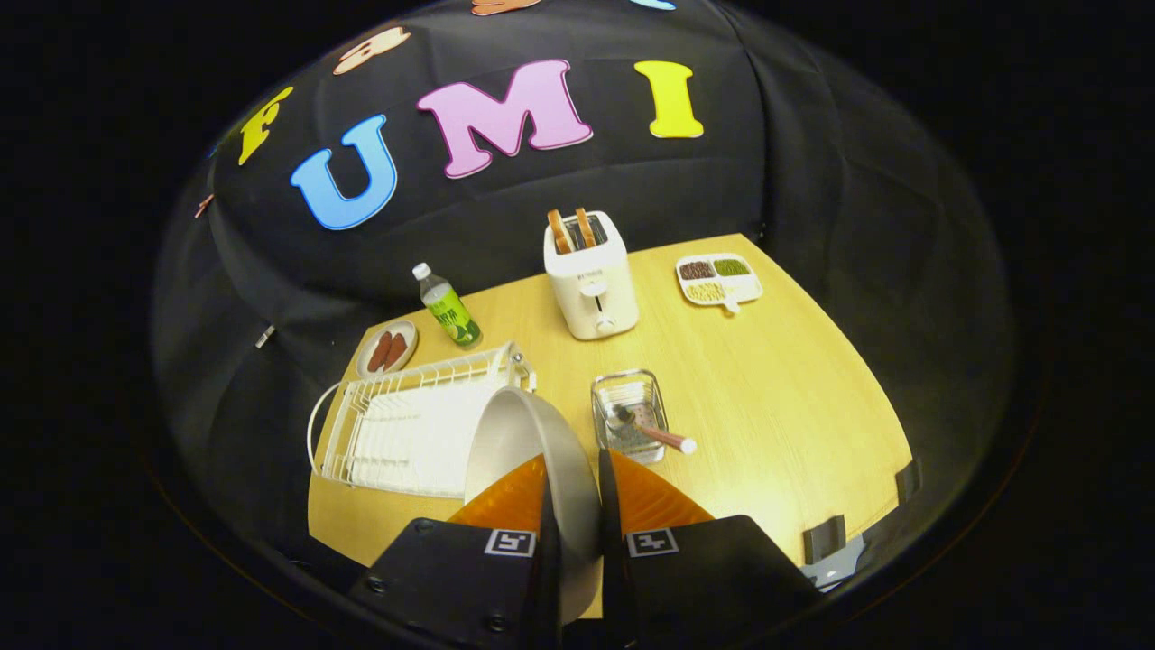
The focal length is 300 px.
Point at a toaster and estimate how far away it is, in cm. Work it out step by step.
Pixel: (587, 272)
Edge pixels: (552, 285), (627, 262)
Size in the image = sqrt((627 - 552)**2 + (285 - 262)**2) = 78 px
Actual size ~ 10.8 cm
Depth = focal length * actual size / size in the image = 300 * 10.8 / 78 = 41.5 cm
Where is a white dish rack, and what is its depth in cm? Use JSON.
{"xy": [407, 421], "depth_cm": 42.5}
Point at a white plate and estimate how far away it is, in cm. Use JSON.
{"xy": [399, 326], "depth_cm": 63.5}
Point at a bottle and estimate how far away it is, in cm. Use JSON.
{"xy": [438, 296], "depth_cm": 44.6}
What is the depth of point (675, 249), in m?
0.616
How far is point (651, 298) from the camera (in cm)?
51.1
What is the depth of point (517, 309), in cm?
58.9
